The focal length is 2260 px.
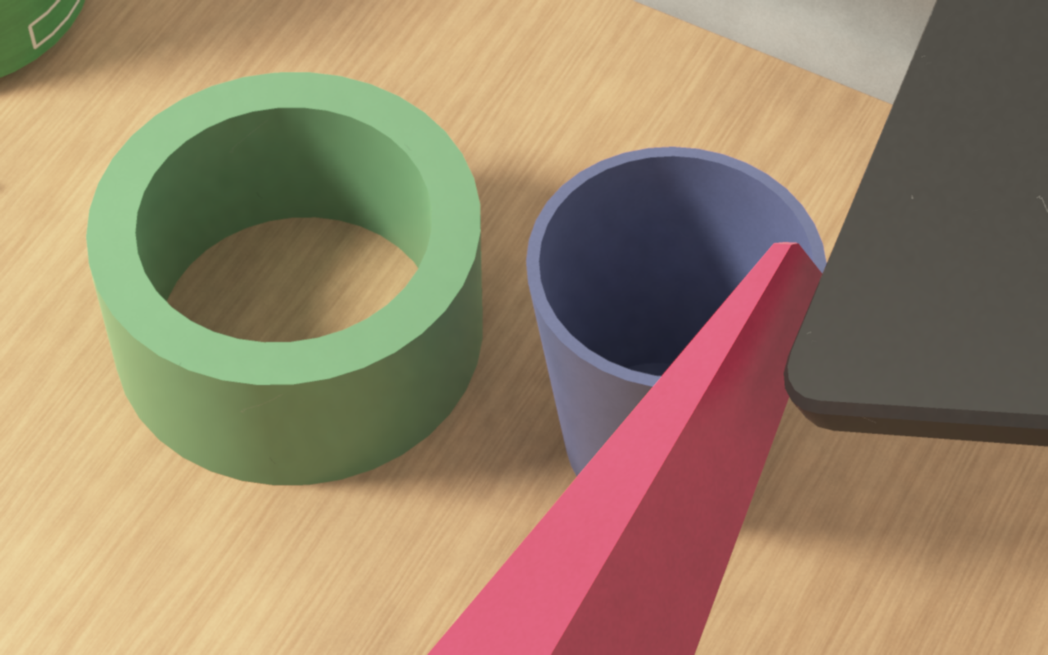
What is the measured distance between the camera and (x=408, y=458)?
595mm

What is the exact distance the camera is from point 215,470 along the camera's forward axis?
1.938ft

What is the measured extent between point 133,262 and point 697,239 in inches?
5.63

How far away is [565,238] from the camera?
1.814 ft

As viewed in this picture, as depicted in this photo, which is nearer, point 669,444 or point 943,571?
point 669,444

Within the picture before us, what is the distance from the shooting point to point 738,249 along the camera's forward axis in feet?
1.860

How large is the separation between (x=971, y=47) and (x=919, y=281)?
48 mm

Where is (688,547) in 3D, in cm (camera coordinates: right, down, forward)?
(2.6, 3.5, 35.6)

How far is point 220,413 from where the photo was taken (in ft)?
1.854

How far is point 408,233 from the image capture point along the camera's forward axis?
62.3 centimetres

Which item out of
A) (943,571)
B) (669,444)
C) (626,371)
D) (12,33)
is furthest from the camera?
(12,33)

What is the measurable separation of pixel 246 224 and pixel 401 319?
9.3 centimetres

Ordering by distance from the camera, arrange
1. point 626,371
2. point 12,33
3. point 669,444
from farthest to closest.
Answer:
point 12,33 → point 626,371 → point 669,444

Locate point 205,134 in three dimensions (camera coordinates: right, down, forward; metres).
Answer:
(-0.084, -0.051, 0.598)

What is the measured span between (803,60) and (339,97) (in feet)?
0.591

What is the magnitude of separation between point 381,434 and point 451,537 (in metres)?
0.032

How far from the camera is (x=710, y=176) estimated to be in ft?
1.820

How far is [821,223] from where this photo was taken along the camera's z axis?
25.18 inches

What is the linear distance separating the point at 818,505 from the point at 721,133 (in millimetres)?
127

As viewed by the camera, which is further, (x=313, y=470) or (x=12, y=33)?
(x=12, y=33)

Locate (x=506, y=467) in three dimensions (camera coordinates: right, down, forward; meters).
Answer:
(-0.005, 0.037, 0.593)

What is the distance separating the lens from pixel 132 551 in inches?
22.78

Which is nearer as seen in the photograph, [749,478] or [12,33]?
[749,478]
